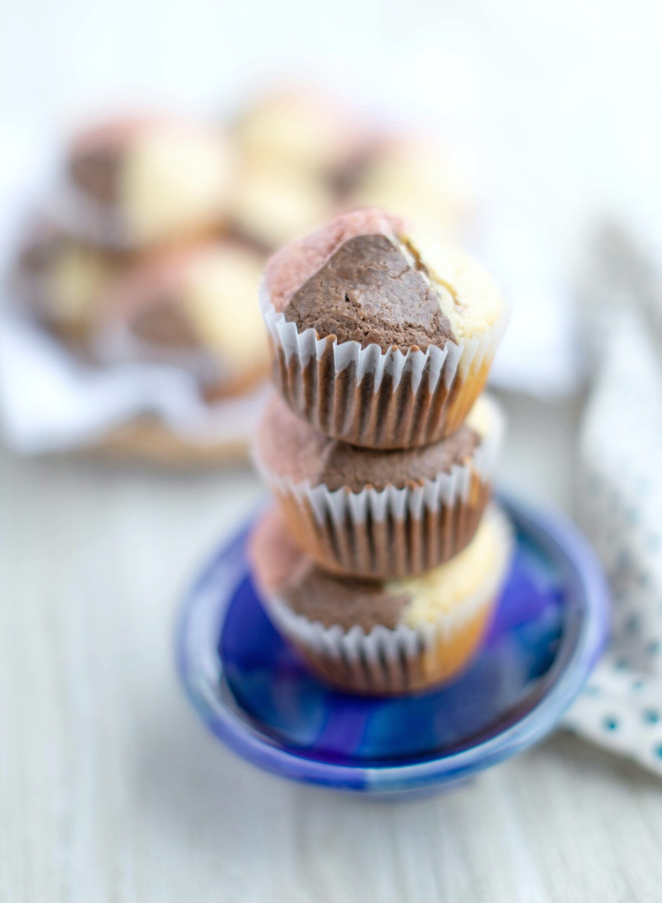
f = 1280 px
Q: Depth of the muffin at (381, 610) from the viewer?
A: 34.5 cm.
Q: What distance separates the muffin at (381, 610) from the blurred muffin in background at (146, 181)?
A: 24.2 cm.
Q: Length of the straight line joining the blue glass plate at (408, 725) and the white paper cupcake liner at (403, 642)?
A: 2.4 cm.
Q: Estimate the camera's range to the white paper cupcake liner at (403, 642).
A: 34.8 cm.
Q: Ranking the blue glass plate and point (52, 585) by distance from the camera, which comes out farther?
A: Point (52, 585).
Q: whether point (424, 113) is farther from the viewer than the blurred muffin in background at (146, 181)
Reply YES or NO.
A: YES.
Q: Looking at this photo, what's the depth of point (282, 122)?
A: 56.2 cm.
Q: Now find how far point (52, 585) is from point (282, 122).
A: 23.6 cm.
